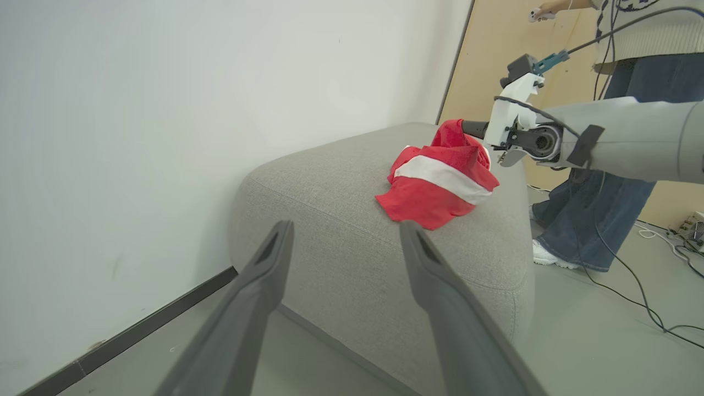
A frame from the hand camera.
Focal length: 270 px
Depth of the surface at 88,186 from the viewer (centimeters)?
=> 35.9
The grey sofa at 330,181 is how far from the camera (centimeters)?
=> 47.9
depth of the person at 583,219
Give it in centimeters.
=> 87.8
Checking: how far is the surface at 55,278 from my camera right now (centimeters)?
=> 36.1
